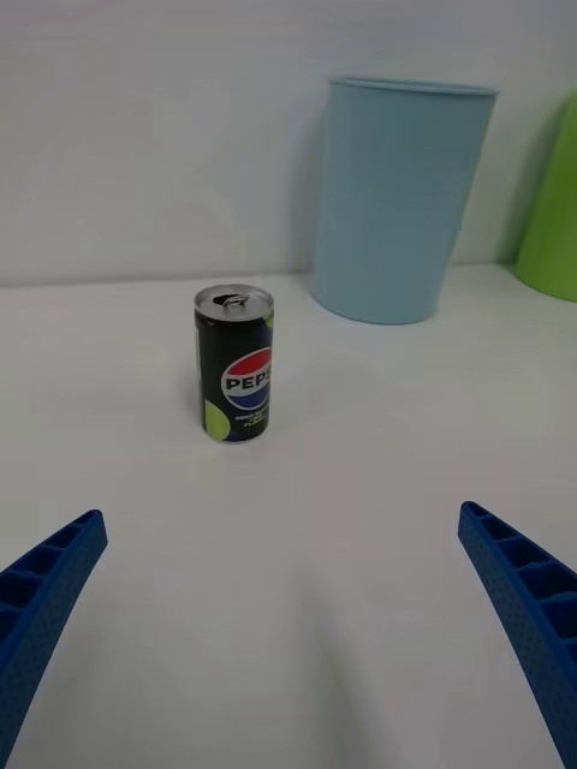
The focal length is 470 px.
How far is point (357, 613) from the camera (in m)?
0.236
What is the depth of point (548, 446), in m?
0.355
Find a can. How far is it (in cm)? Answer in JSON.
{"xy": [233, 334], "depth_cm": 29.4}
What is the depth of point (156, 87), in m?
0.478
